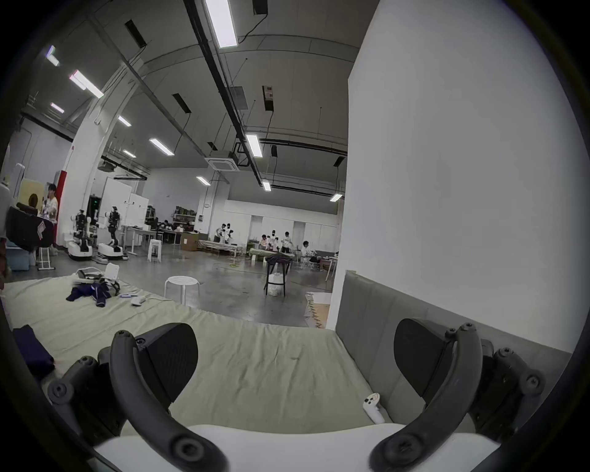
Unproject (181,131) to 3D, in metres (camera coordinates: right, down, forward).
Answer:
(-4.063, -3.738, 4.669)

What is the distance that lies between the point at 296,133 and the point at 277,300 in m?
6.246

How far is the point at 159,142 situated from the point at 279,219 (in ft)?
20.123

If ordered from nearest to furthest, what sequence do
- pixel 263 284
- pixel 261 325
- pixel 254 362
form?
pixel 254 362
pixel 261 325
pixel 263 284

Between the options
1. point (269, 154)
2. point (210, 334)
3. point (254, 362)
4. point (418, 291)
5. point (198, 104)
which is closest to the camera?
point (418, 291)

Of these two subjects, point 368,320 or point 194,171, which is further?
point 194,171

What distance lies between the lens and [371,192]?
37.12 inches

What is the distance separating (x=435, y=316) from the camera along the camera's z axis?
311mm

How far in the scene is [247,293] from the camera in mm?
2945

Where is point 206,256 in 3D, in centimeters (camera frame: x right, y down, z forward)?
(-349.6, 79.1, 629.8)

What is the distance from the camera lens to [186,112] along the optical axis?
15.802 ft

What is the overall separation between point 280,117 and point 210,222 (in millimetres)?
5922

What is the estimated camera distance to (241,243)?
8.158 meters

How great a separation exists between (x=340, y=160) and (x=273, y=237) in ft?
16.728

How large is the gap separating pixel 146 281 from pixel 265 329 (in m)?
2.664

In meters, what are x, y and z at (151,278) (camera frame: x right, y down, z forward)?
(-2.546, 0.752, 2.377)

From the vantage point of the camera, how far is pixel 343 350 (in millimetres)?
737

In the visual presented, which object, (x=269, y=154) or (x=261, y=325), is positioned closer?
(x=261, y=325)

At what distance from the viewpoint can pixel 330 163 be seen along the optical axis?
8.513 metres

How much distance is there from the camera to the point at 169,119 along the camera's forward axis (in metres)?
3.756

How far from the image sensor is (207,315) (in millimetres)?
895

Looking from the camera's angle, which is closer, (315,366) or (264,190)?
(315,366)

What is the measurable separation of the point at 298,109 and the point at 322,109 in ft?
2.749
